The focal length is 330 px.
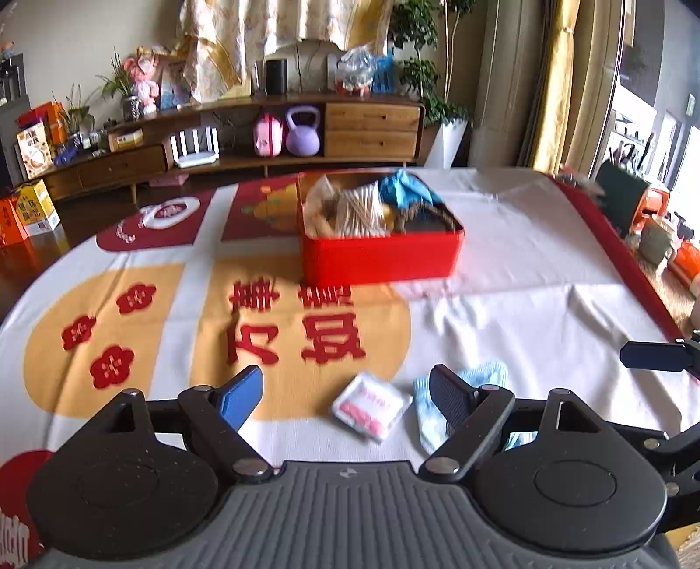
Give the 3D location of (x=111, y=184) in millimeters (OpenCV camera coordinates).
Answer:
(-1283, -582, 1384)

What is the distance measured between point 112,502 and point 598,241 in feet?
2.081

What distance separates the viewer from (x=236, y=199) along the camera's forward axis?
1.646ft

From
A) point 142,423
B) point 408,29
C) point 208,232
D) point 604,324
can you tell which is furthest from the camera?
point 408,29

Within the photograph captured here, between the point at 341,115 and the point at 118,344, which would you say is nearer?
the point at 118,344

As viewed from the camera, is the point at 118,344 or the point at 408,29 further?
the point at 408,29

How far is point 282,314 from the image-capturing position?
31.1cm

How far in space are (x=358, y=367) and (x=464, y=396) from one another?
0.173 meters

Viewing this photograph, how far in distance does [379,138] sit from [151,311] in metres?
1.518

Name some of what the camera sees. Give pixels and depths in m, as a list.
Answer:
- white tablecloth [525,272]: 0.392 m
- small white-and-pink packet [372,405]: 0.238 m
- light-blue printed face mask [477,377]: 0.250 m
- red tin box [381,258]: 0.334 m
- wooden sideboard [306,127]: 1.481 m

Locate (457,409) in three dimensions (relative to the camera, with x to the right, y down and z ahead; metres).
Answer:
(0.041, 0.044, 0.111)

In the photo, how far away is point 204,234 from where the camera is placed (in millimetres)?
423

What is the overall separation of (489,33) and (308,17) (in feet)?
3.188

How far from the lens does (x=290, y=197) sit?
20.10 inches

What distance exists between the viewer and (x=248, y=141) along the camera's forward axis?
66.37 inches

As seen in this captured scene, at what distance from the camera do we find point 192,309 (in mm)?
315

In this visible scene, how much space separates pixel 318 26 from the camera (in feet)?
4.093

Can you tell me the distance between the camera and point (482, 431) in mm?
70
